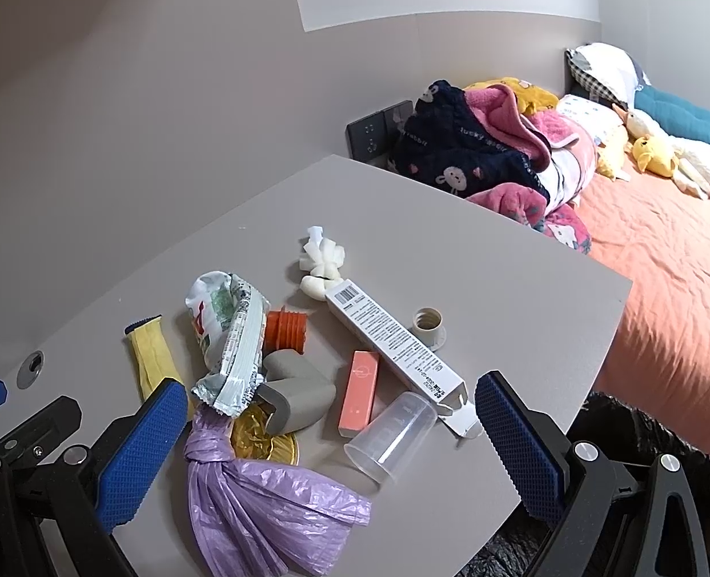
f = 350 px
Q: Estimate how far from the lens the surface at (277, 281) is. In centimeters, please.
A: 36.6 cm
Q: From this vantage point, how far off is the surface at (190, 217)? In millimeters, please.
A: 449 mm
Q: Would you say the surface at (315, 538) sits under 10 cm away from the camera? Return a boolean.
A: false
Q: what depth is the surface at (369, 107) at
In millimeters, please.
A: 572 mm
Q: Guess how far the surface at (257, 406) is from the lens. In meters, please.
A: 0.225 m
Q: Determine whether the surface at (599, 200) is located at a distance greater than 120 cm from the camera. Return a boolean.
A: false
